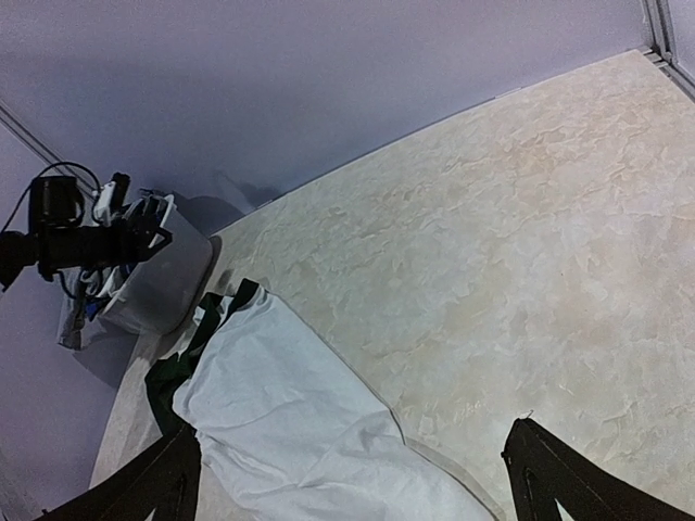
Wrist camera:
Of the spot at pixel [667, 281] and the spot at pixel [231, 228], nearest the camera position is the spot at pixel [667, 281].
From the viewpoint of this photo, the spot at pixel [456, 38] is 17.3 inches away.
The spot at pixel [380, 51] lies at roughly 18.8 inches from the camera.
The estimated distance from the spot at pixel [260, 466] to the spot at pixel [167, 65] is 24.2 inches.
